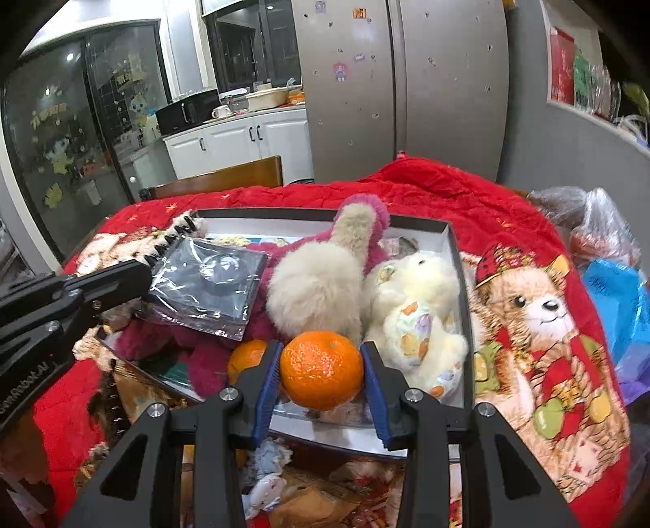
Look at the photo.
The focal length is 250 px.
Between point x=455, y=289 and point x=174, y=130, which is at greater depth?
That would be point x=174, y=130.

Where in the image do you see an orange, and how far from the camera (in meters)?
x=320, y=371, 0.10 meters

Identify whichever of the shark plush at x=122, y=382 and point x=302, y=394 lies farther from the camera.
I can't see the shark plush here.

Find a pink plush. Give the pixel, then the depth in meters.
x=366, y=240, 0.15 meters

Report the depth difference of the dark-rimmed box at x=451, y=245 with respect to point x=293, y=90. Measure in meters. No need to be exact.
-1.14 meters.

